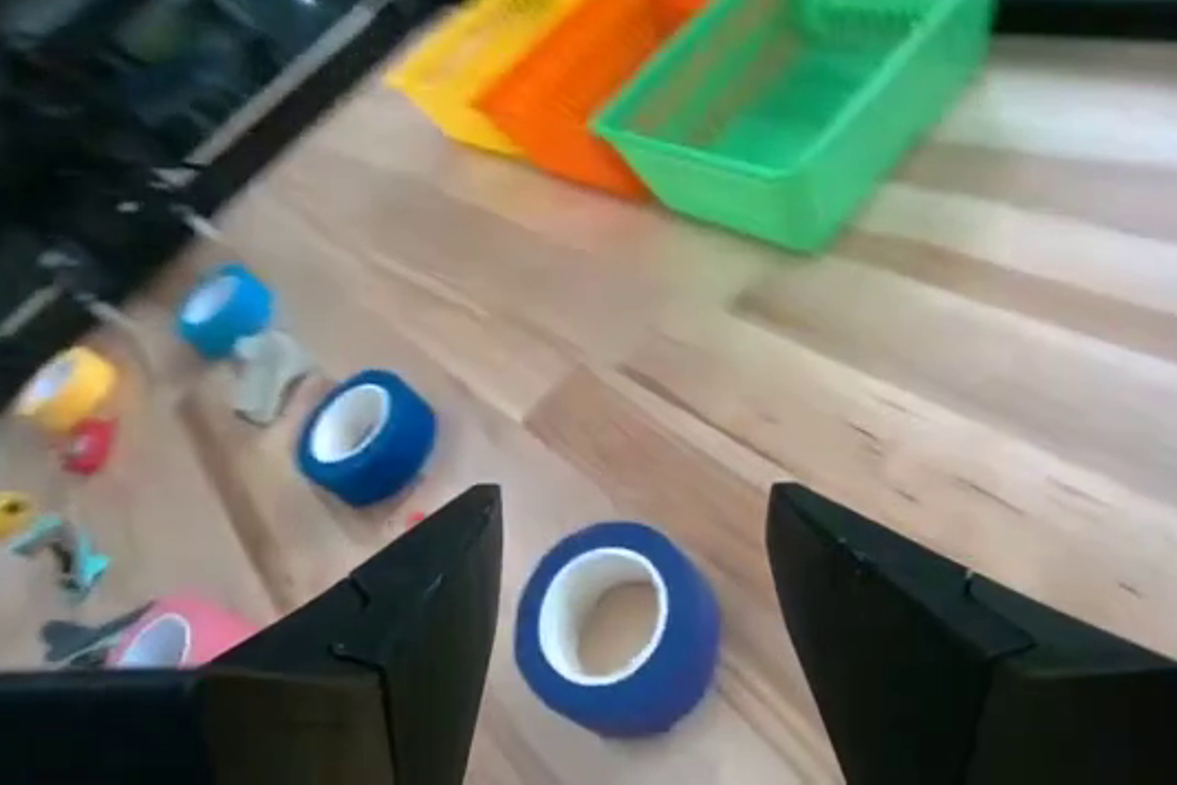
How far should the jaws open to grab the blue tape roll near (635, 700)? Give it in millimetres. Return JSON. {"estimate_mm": 65}
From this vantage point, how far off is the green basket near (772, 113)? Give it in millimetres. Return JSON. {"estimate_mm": 357}
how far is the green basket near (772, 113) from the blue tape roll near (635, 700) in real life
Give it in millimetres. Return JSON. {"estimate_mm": 286}
